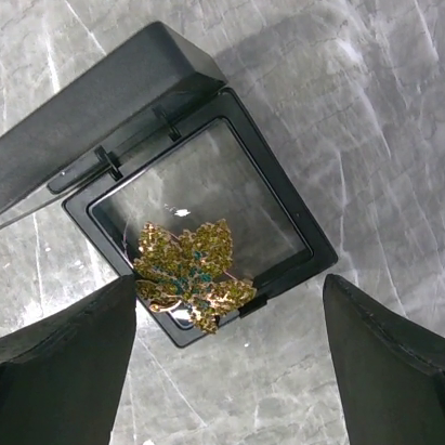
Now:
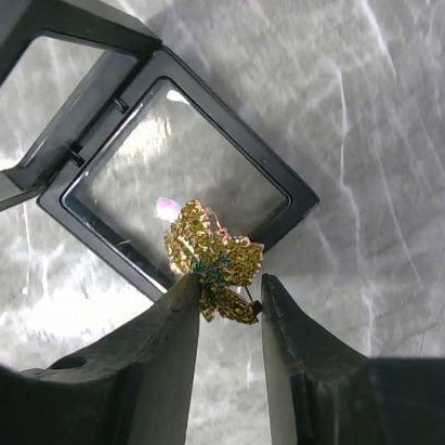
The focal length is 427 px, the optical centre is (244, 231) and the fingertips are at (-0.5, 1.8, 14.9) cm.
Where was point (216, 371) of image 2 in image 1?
[225, 419]
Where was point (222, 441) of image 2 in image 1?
out of view
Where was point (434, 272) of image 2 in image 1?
[427, 325]
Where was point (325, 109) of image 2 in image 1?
[325, 185]
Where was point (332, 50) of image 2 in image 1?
[332, 133]
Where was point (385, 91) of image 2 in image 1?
[381, 168]
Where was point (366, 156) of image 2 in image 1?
[364, 225]
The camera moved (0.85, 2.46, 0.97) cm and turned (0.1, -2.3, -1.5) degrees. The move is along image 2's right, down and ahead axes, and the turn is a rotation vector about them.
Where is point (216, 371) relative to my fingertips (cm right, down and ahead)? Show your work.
Match in image 1: (225, 419)
Lens distortion: small
Without the rotation = (225, 419) rotated by (-0.1, 2.3, 1.5) degrees = (237, 419)
Shift in y = 419 - 371 = 48 px
Pixels from centre = 419 - 231 = 188 px
Depth = (focal length * move down - pixels from centre * move ahead) / shift = (427 * 2.46 - 188 * 0.97) / 48 = (1050.42 - 182.36) / 48 = 868.06 / 48 = 18.1 cm
Right of the camera = (x - centre x) * depth / focal length = (216 - 244) * 18.1 / 427 = -1.2 cm
Down from the camera = (y - centre y) * depth / focal length = (371 - 231) * 18.1 / 427 = 5.9 cm
From the fingertips = (right, down, depth) - fingertips = (-1.2, 5.9, 18.1) - (-0.5, 1.8, 14.9) = (-0.7, 4.1, 3.2) cm
Between the fingers? no
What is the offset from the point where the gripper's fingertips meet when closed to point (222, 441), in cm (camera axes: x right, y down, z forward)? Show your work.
Match in image 1: out of view, so can't triangulate
Estimated depth: about 18.8 cm
Right of the camera = (x - centre x) * depth / focal length = (222 - 244) * 18.8 / 427 = -1.0 cm
Down from the camera = (y - centre y) * depth / focal length = (441 - 231) * 18.8 / 427 = 9.2 cm
From the fingertips = (right, down, depth) - fingertips = (-1.0, 9.2, 18.8) - (-0.5, 1.8, 14.9) = (-0.5, 7.4, 3.9) cm
Between the fingers? no
